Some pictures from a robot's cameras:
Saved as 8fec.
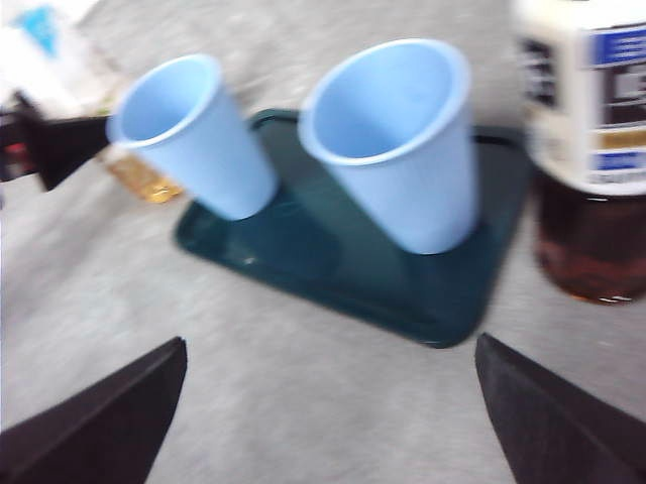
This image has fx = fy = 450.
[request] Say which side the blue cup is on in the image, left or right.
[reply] left
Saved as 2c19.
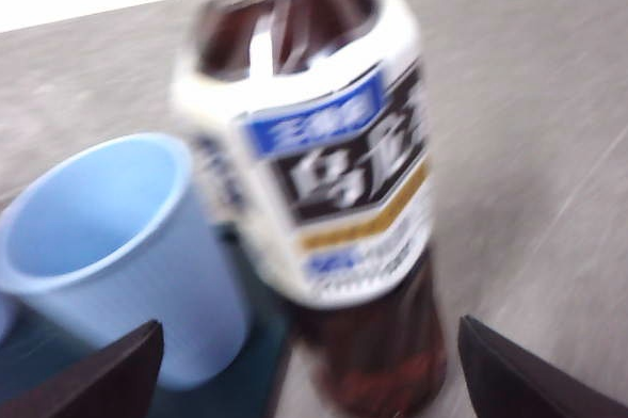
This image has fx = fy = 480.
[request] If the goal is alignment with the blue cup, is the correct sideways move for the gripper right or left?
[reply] left
